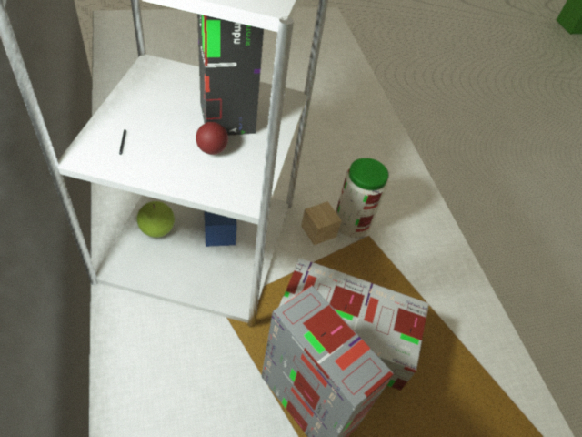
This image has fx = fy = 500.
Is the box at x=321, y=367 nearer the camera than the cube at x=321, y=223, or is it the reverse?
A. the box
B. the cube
A
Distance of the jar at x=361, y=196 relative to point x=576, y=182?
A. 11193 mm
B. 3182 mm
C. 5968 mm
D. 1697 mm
D
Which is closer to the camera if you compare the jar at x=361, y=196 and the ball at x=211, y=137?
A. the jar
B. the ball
B
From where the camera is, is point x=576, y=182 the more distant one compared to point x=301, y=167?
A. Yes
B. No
A
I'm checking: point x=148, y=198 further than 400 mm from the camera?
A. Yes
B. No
A
